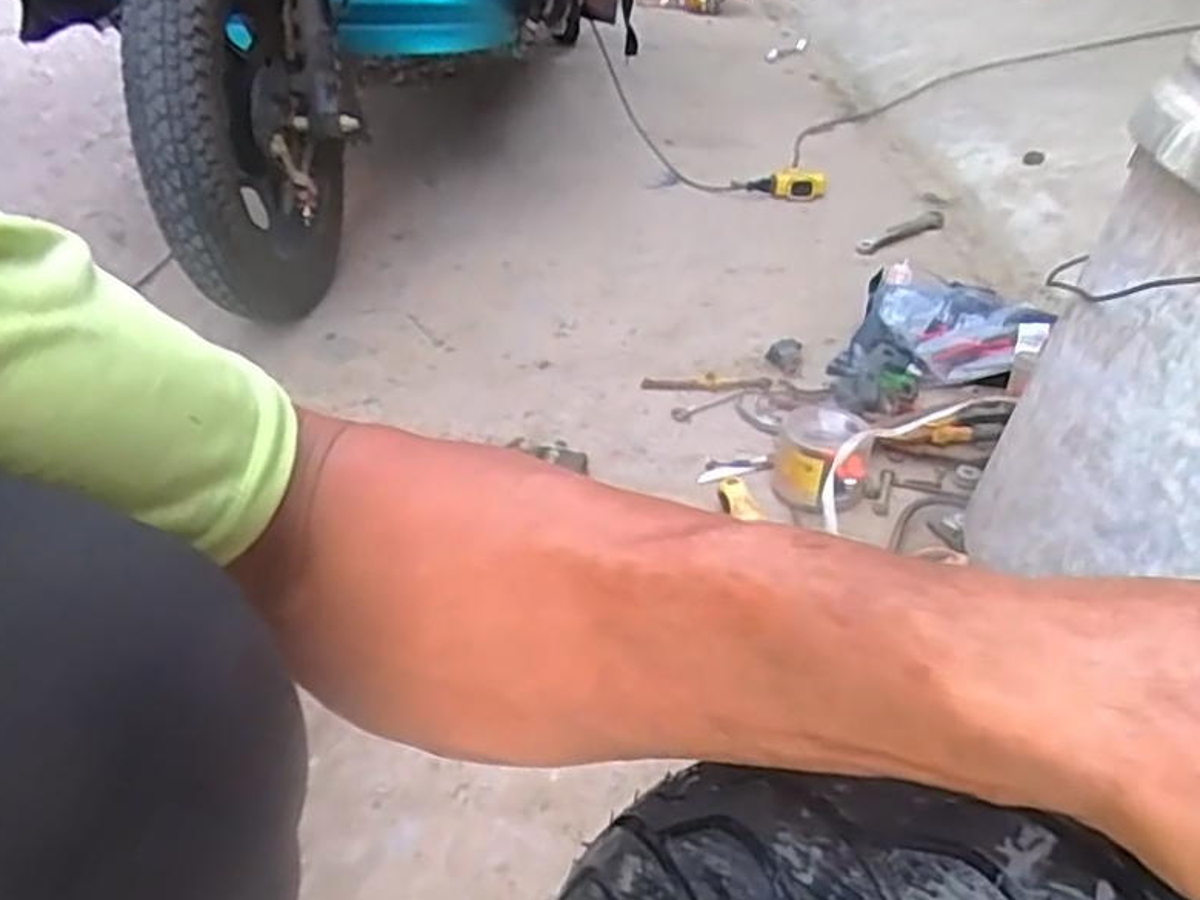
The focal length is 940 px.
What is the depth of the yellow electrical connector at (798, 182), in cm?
157.1
